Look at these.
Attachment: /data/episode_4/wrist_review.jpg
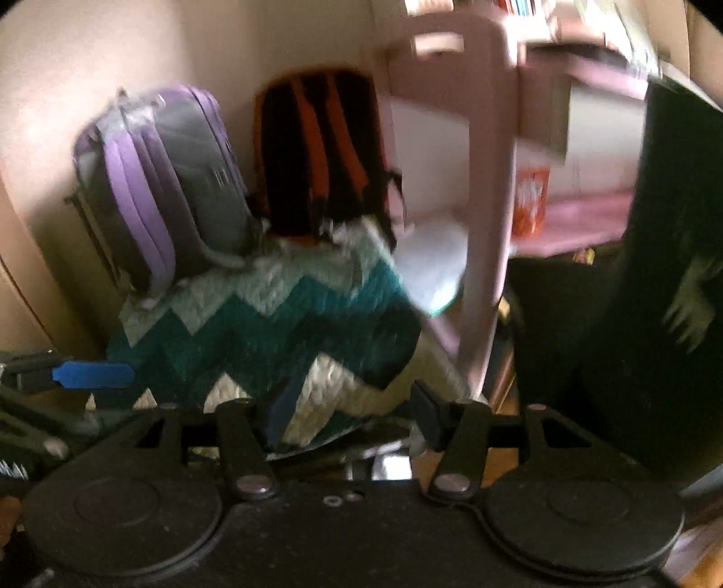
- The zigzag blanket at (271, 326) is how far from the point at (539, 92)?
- about 48.3 centimetres
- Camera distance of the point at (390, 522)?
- about 4.8 centimetres
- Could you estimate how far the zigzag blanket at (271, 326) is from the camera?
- about 52.7 centimetres
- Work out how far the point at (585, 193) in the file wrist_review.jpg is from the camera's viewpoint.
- about 89.4 centimetres
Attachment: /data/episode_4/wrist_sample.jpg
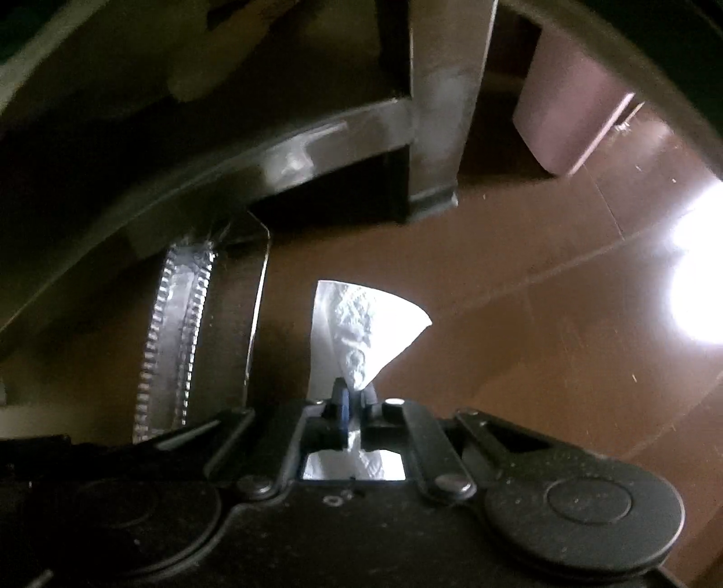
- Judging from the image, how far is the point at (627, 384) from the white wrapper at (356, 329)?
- about 18.2 centimetres
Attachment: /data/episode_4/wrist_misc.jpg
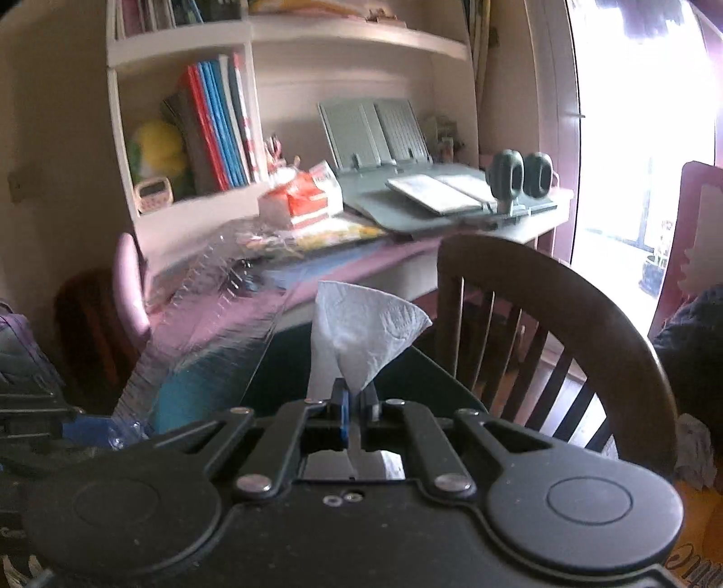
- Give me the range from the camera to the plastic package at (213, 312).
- about 36.8 centimetres
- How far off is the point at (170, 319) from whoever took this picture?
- about 35.8 centimetres
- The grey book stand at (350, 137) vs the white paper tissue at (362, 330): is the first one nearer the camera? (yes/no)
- no
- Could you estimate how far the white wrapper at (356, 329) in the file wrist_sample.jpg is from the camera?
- about 13.7 centimetres
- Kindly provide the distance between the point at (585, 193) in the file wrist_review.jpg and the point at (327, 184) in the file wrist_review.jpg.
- about 87.7 centimetres
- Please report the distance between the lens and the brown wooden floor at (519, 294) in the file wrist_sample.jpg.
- about 18.2 centimetres
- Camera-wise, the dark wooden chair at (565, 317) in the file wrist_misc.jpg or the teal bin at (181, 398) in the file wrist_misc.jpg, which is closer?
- the teal bin
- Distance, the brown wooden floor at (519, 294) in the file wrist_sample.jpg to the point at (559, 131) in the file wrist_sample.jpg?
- about 10.8 centimetres
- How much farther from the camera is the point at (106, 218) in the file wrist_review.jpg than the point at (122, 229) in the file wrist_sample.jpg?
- 36.2 centimetres
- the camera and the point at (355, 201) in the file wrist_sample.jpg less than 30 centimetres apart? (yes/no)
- yes
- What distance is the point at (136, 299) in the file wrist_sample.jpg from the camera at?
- about 21.1 centimetres
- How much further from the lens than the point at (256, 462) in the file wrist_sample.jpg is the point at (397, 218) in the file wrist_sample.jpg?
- about 13.6 centimetres
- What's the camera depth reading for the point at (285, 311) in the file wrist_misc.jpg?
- about 39.5 centimetres
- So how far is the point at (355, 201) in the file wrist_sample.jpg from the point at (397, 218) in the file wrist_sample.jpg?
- about 2.9 centimetres
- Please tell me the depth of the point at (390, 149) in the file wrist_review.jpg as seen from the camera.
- about 66.0 centimetres
